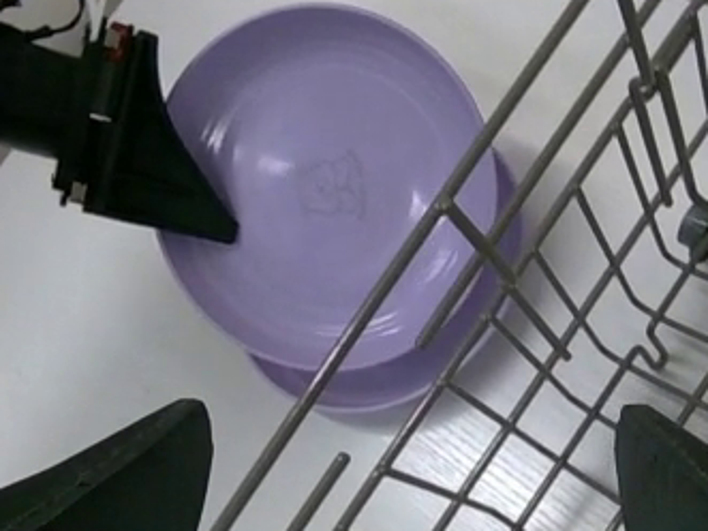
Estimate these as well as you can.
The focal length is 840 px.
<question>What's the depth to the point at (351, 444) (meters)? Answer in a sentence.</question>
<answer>From the lens, the point at (351, 444) is about 0.495 m away.</answer>
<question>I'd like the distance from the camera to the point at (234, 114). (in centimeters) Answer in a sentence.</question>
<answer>In this image, the depth of the point at (234, 114) is roughly 50.3 cm.</answer>
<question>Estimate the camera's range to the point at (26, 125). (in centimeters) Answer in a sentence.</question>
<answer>In camera coordinates, the point at (26, 125) has a depth of 44.1 cm.</answer>
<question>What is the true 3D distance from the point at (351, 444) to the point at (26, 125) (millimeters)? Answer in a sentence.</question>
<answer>The distance separating the point at (351, 444) and the point at (26, 125) is roughly 244 mm.</answer>
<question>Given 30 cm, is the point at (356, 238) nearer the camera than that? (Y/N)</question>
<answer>N</answer>
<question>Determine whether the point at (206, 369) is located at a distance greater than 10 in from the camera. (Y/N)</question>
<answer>Y</answer>
